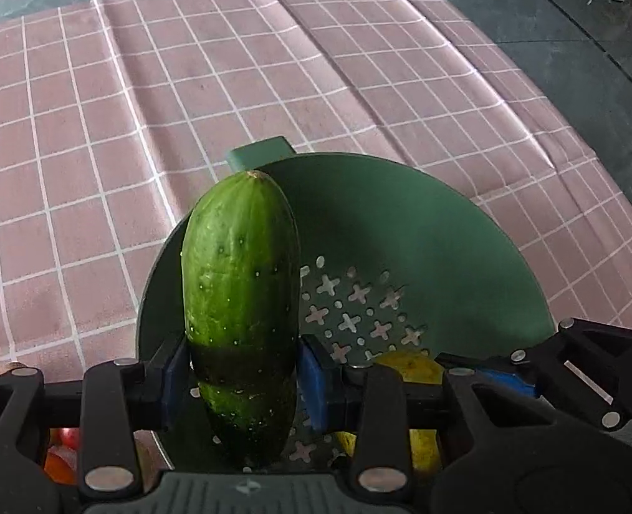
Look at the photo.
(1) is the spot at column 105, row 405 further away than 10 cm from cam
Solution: no
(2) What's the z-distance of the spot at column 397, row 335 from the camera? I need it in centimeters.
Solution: The spot at column 397, row 335 sits 27.8 cm from the camera.
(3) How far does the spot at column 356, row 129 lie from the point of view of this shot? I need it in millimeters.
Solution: The camera is separated from the spot at column 356, row 129 by 355 mm.
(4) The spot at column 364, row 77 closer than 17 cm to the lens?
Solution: no
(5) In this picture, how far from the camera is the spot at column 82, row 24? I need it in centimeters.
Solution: The camera is separated from the spot at column 82, row 24 by 35.2 cm.
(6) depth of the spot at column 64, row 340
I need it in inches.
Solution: Measured from the camera, the spot at column 64, row 340 is 8.8 in away.
